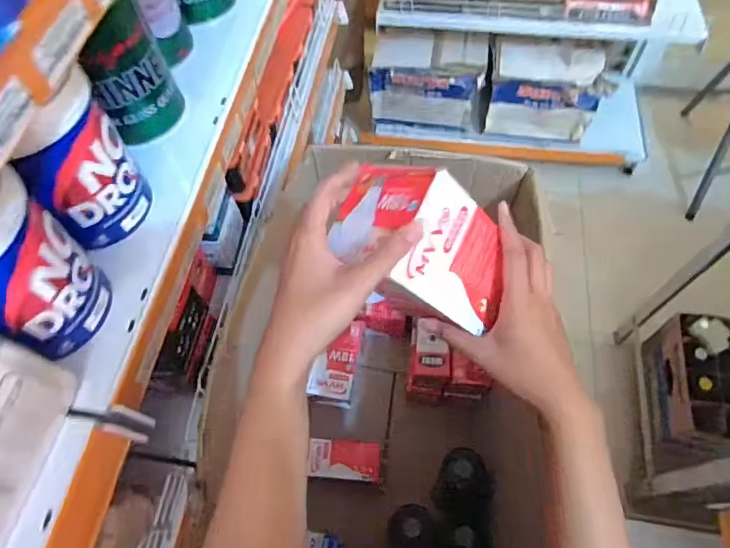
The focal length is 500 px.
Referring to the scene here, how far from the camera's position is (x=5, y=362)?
331mm

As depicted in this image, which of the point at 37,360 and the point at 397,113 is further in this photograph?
the point at 397,113

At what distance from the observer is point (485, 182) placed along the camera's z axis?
697 millimetres

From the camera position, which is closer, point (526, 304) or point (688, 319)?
point (526, 304)

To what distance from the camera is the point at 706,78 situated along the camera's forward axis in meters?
2.07

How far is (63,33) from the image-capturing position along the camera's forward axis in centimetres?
29.3

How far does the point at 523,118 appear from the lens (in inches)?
67.50

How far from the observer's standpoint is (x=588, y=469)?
33.5cm

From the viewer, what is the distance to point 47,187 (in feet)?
1.23

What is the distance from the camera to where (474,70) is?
1591 mm

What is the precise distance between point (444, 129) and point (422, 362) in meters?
1.17

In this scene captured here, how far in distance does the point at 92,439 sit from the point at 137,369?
0.06m

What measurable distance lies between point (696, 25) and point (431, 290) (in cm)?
165.1

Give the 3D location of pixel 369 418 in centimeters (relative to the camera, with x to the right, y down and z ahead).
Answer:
(0.8, 28.6, 98.1)

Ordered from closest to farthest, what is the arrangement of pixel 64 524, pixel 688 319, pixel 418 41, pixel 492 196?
pixel 64 524, pixel 492 196, pixel 688 319, pixel 418 41

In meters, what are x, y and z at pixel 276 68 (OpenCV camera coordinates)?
(-0.141, -0.330, 0.798)

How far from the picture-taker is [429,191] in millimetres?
322

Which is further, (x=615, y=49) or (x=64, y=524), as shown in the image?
(x=615, y=49)

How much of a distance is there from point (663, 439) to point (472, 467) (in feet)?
2.43

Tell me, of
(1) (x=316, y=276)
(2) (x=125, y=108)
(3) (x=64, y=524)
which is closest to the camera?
(1) (x=316, y=276)

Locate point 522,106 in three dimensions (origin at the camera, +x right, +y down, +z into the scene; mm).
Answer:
(529, -563, 1670)

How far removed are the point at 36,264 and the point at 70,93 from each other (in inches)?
5.20

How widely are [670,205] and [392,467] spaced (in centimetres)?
155.8
